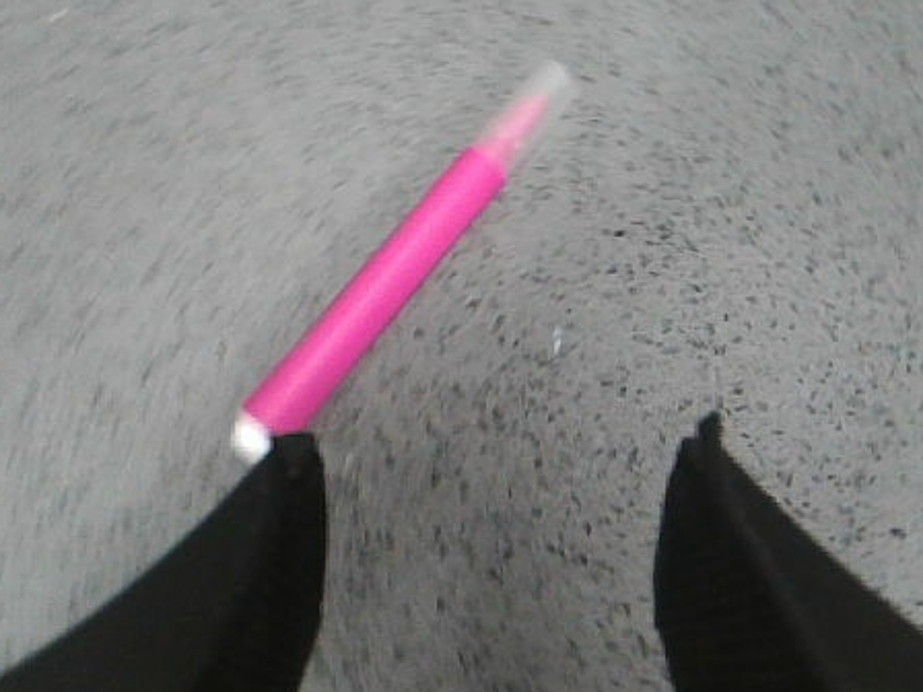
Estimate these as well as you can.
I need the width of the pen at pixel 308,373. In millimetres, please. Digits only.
14
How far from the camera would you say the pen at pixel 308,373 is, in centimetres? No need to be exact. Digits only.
25
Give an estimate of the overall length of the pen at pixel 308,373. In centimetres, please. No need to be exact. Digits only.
14
